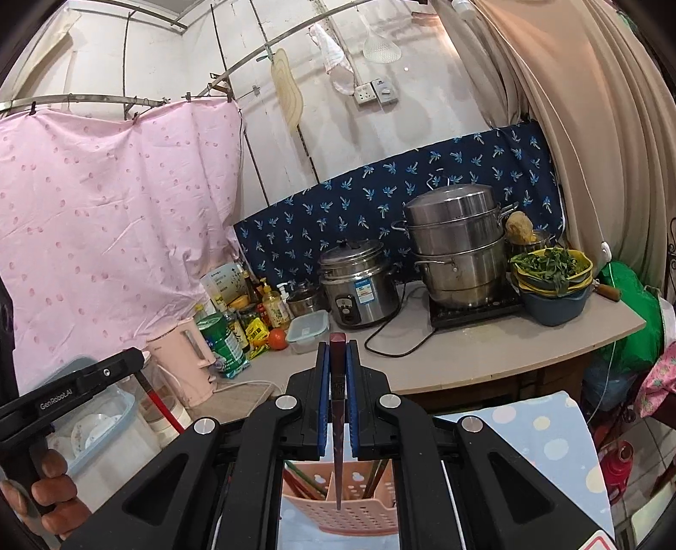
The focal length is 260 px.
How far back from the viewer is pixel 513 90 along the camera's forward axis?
0.66 metres

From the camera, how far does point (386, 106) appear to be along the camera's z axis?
38.29 inches

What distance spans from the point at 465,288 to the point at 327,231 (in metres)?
0.64

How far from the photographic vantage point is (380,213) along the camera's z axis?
1023 mm

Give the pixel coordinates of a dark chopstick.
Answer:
(338,443)

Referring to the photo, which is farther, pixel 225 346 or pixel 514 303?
pixel 225 346

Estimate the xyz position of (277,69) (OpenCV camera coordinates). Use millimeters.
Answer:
(-248, -847, 822)

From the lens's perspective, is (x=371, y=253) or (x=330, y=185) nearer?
(x=371, y=253)

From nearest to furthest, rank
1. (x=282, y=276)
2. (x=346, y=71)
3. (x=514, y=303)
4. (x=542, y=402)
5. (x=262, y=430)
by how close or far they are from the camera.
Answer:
(x=262, y=430) → (x=542, y=402) → (x=514, y=303) → (x=346, y=71) → (x=282, y=276)

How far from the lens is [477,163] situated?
0.85 m

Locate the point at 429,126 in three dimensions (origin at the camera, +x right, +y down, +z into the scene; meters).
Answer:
(0.388, -0.638, 0.957)

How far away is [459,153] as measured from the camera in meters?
0.85

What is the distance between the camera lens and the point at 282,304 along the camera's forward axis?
1103mm

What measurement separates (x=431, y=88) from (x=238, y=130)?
3.109 feet

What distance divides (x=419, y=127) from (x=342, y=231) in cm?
57.0

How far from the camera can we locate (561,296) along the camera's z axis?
17.40 inches

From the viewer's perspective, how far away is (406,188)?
3.144 feet

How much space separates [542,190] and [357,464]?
1006 mm
